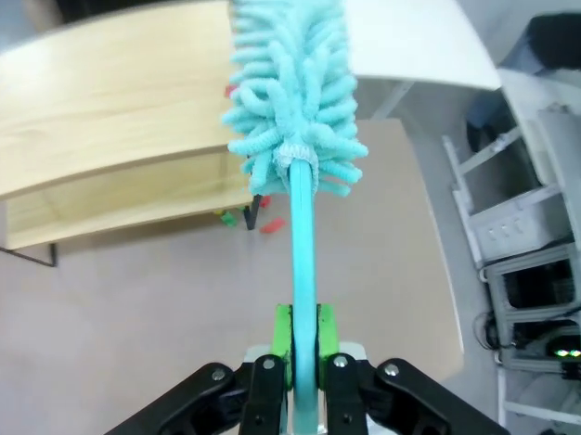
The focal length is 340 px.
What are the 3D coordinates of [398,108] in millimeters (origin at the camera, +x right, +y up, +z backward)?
(621, 631, -1789)

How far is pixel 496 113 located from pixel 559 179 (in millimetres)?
768

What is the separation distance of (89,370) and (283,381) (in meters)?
0.590

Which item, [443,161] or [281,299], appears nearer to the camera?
[281,299]

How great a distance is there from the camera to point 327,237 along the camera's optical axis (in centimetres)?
64.2

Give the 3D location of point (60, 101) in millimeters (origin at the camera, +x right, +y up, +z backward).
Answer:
(-228, 118, -265)

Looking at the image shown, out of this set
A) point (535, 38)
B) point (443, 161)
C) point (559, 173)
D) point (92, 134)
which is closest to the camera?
point (92, 134)

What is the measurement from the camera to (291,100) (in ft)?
0.484

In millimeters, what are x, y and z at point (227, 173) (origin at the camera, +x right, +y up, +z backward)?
(-89, 62, -468)

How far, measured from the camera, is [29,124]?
0.827ft

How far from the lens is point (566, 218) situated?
139.8cm

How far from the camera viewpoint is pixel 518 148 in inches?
72.73

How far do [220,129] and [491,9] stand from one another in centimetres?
214.9

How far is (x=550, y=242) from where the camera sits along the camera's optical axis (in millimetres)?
1307

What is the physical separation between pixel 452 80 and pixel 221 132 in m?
0.845

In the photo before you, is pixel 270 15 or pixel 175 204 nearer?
pixel 270 15

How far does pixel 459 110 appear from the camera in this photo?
74.62 inches

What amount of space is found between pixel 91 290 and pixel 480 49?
1320 mm

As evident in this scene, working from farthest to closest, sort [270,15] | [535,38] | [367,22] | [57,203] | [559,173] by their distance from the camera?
[535,38] → [559,173] → [367,22] → [57,203] → [270,15]

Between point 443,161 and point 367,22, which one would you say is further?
point 443,161

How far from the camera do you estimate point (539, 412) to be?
3.806 feet

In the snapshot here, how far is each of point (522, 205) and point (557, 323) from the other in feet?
2.009

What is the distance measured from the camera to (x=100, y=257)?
0.553m
